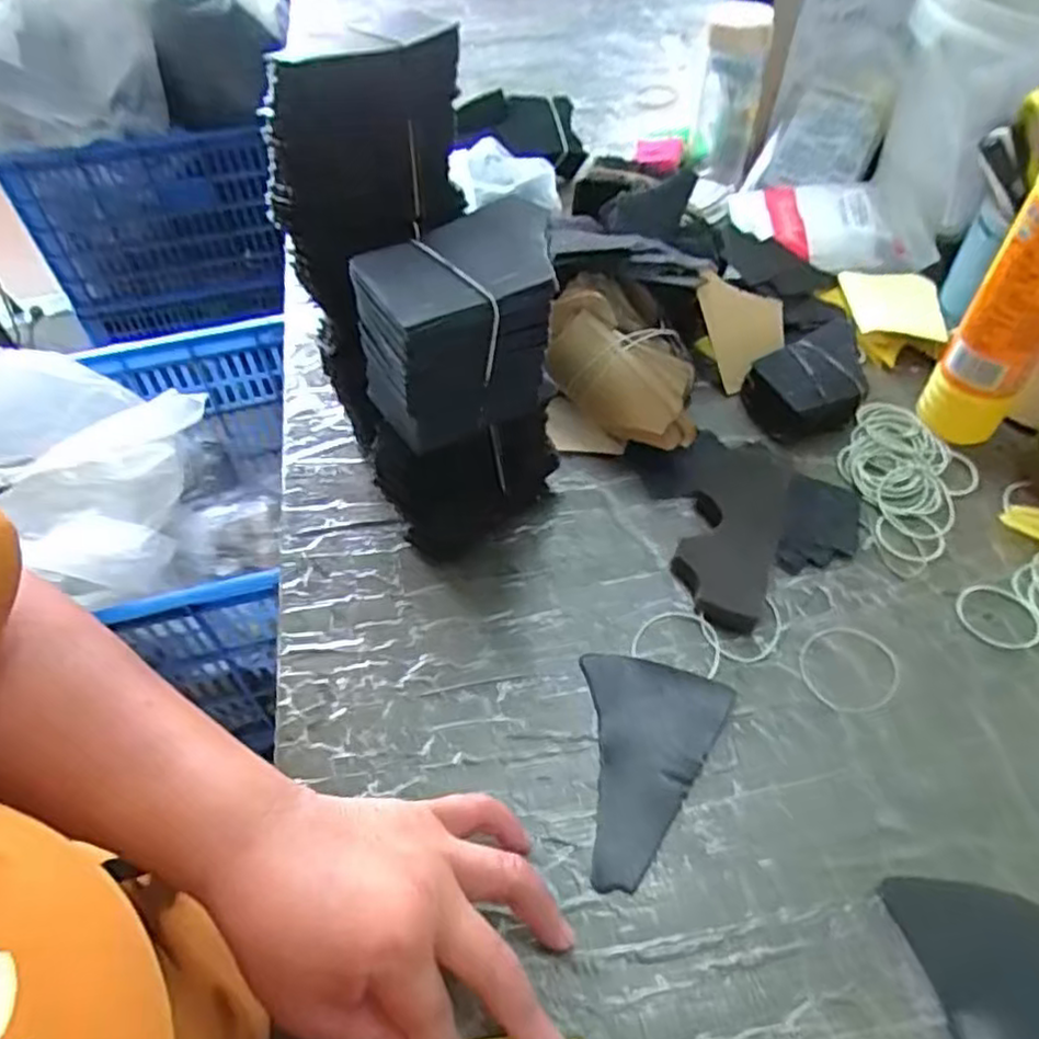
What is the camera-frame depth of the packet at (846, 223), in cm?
67.0
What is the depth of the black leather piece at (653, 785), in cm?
39.5
